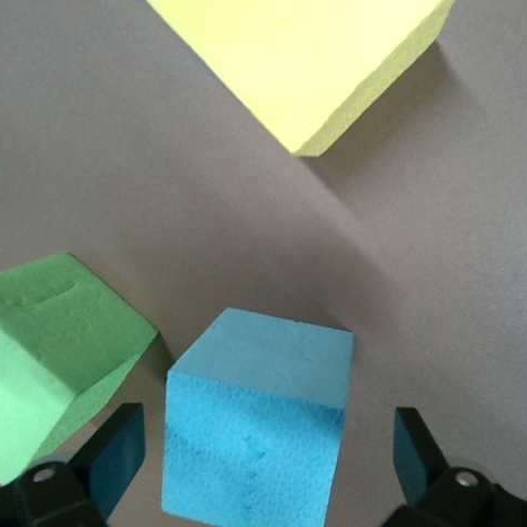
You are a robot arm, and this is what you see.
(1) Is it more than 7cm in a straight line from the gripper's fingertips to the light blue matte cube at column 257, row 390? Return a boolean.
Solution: false
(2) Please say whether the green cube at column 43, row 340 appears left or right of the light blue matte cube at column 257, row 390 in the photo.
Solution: left
